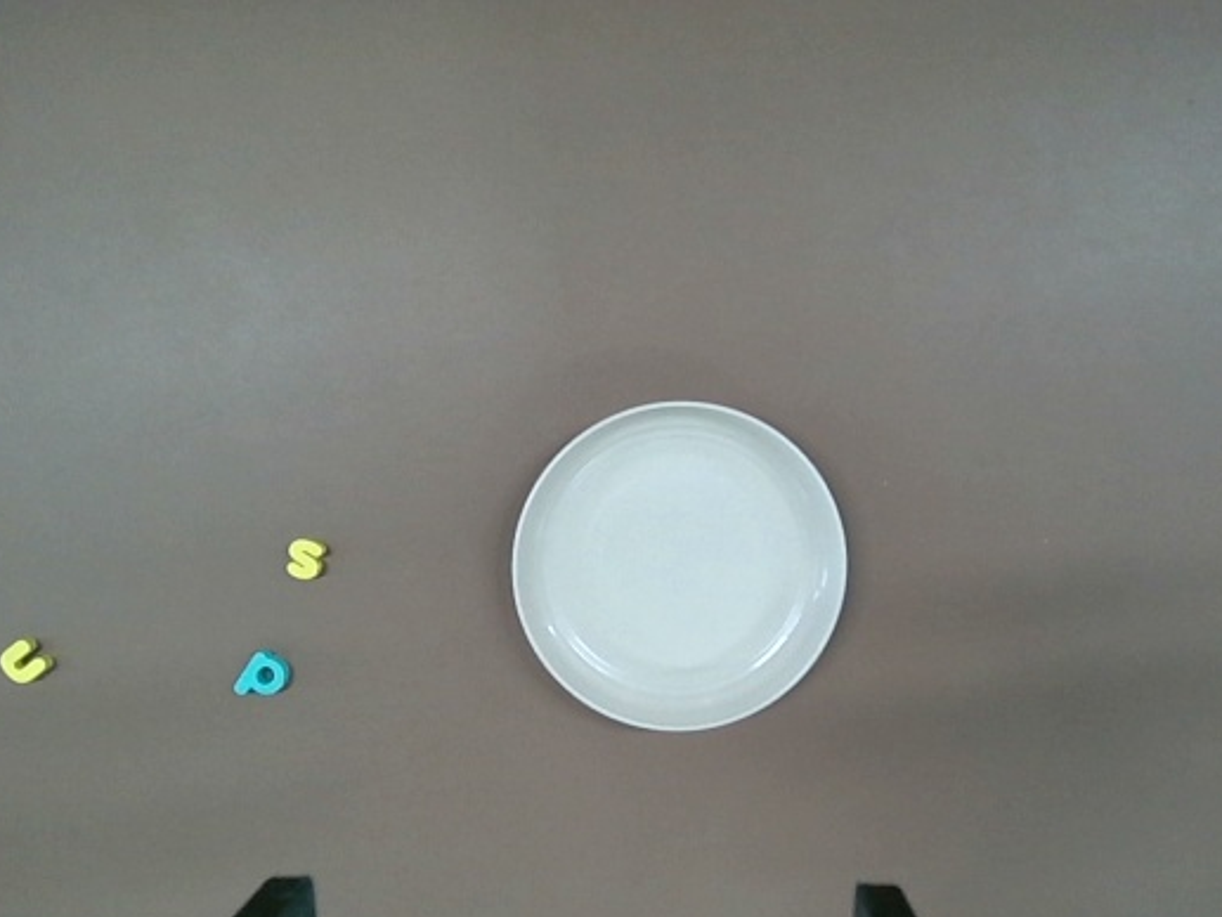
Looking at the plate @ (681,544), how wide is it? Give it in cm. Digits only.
19.7
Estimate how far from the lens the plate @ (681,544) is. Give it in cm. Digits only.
55.9
